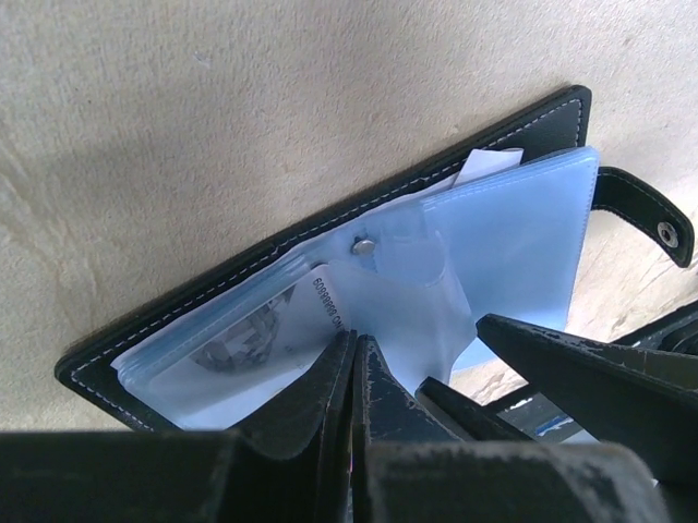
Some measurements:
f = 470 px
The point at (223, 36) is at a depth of 3.4 in.
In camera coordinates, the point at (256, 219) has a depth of 4.5 in.
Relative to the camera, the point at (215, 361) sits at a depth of 4.9 in.
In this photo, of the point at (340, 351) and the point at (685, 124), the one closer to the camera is the point at (340, 351).
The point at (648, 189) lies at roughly 6.0 in from the camera.
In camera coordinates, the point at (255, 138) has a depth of 4.0 in.
